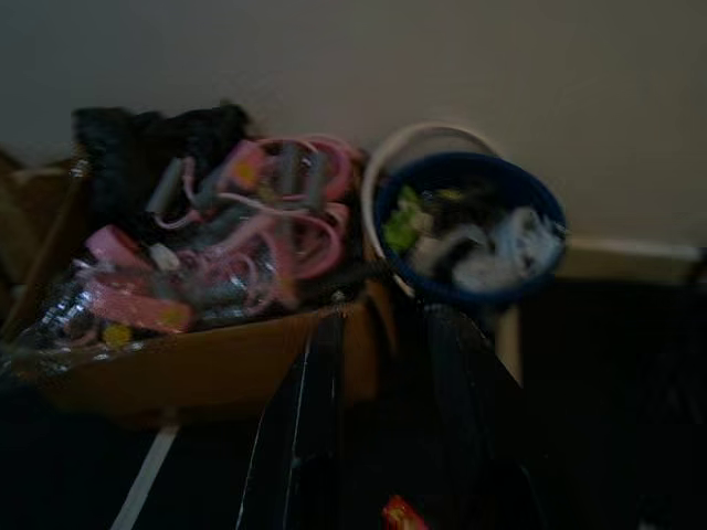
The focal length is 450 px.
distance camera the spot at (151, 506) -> 77.4 centimetres.
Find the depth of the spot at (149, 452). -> 83.0 centimetres.
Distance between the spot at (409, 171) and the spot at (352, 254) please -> 18.5 centimetres.
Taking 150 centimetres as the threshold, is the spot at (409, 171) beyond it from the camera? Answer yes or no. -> No.
